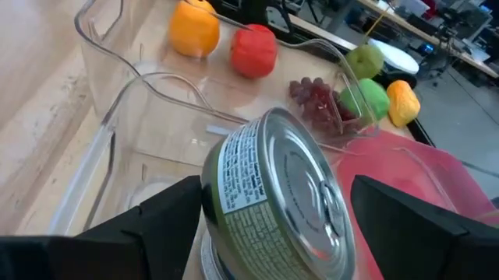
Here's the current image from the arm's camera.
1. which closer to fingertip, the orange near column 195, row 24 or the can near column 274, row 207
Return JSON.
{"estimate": "can"}
